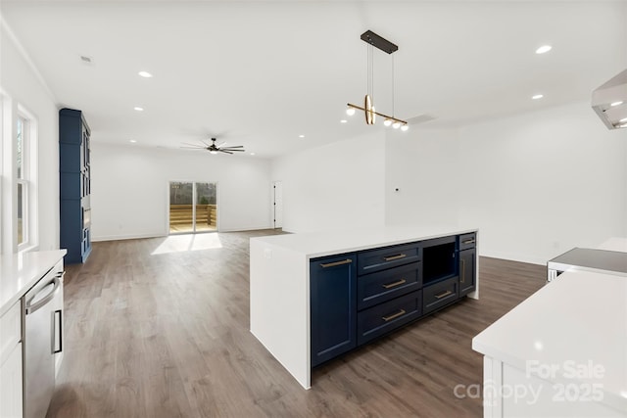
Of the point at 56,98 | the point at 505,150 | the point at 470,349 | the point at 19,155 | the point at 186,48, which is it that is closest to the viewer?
the point at 470,349

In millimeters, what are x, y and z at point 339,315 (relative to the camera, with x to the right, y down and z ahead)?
(191, 784, 1983)

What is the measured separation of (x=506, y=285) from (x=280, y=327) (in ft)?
11.6

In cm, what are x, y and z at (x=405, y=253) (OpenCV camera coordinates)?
(82, 39, 242)

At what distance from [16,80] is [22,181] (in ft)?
4.03

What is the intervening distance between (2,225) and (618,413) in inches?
165

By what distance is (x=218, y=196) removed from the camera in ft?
32.1

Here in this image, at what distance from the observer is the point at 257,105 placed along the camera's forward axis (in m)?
4.62

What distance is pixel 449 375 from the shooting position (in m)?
1.93

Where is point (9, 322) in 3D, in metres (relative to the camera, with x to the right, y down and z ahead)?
(-1.26, 0.47, 1.12)

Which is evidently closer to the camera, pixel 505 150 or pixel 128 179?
pixel 505 150

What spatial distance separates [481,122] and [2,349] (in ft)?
23.4

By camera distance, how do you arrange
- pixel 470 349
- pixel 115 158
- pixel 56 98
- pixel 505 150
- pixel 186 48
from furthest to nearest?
1. pixel 115 158
2. pixel 505 150
3. pixel 56 98
4. pixel 186 48
5. pixel 470 349

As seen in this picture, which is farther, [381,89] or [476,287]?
[381,89]

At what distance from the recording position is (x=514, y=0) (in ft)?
7.13

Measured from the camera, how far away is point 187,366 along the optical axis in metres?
2.04

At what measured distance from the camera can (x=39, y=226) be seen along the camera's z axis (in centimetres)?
365

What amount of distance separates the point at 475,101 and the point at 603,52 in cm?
158

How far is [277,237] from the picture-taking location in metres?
2.45

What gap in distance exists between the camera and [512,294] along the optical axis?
3514 mm

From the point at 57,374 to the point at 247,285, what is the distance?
85.9 inches

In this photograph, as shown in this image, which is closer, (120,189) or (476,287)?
(476,287)

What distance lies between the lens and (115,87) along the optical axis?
3.85 meters
